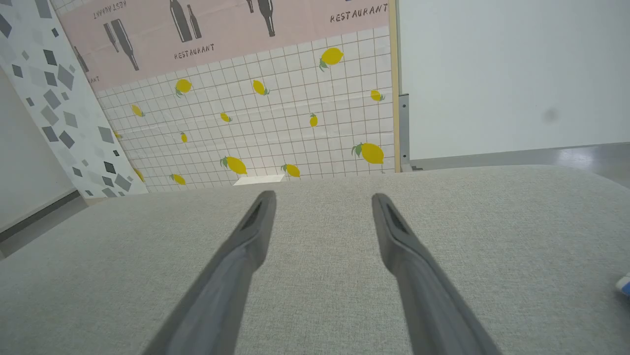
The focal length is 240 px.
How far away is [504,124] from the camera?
941 mm

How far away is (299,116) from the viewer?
909mm

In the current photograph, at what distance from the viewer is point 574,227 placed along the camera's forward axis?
9.77 inches

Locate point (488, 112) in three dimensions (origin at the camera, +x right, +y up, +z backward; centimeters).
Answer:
(68.0, 24.9, -93.2)

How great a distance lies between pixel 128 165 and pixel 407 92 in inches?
53.68

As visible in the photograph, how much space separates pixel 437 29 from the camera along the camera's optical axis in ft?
2.76

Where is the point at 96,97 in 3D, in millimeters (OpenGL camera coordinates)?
(-980, 351, -1053)

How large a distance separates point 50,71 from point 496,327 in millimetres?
1704

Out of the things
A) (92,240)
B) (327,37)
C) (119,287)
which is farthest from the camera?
(327,37)

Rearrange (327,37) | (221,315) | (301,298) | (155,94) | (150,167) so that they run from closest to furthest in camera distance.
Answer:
(221,315), (301,298), (327,37), (155,94), (150,167)

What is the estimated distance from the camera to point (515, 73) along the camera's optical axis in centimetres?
85.3

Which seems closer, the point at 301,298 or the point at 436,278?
the point at 436,278

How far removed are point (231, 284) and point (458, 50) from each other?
3.515ft

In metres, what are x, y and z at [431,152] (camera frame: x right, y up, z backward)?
(0.506, 0.104, -1.050)

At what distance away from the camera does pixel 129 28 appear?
87.7 centimetres

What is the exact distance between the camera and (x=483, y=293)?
205mm

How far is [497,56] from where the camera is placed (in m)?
0.84

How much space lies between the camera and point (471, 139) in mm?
993

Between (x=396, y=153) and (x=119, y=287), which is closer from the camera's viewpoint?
(x=119, y=287)

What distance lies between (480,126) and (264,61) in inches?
34.36

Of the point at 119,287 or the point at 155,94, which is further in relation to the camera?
the point at 155,94

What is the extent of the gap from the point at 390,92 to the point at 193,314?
856mm

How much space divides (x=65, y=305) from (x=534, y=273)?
52.3cm
